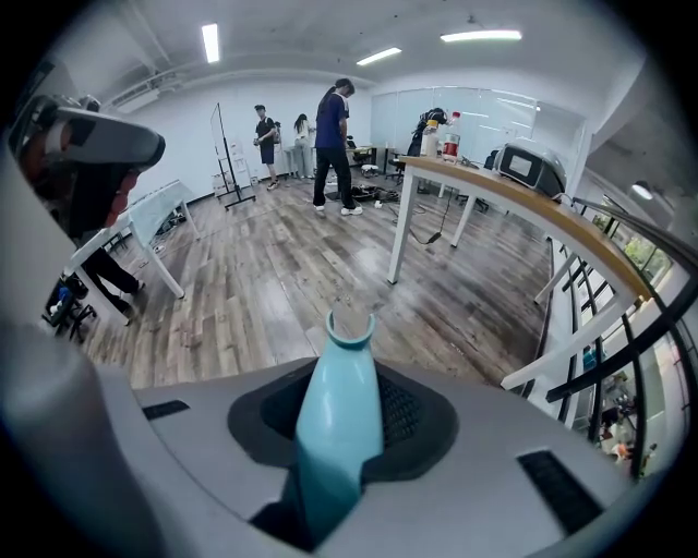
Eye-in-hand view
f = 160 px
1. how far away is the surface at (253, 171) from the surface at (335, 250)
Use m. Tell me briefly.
Around 4.26 meters.
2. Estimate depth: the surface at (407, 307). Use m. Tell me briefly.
Roughly 0.98 meters from the viewpoint.
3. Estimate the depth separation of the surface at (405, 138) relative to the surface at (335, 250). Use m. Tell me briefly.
Close to 2.09 meters.
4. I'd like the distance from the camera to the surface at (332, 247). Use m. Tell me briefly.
It's roughly 1.45 meters from the lens.
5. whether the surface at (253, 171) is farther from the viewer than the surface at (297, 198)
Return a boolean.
true
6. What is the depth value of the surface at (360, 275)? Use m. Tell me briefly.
It's 1.19 meters away.
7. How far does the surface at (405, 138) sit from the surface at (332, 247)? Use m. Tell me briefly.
Around 4.34 meters, point to point.
